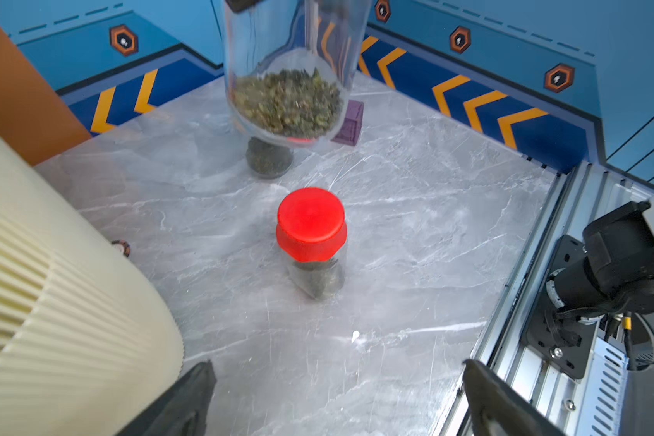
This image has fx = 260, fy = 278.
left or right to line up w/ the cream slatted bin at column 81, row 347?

left

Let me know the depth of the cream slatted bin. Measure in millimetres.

approximately 155 mm

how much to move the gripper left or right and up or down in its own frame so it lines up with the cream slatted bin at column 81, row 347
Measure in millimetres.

left: 155 mm, then down: 42 mm

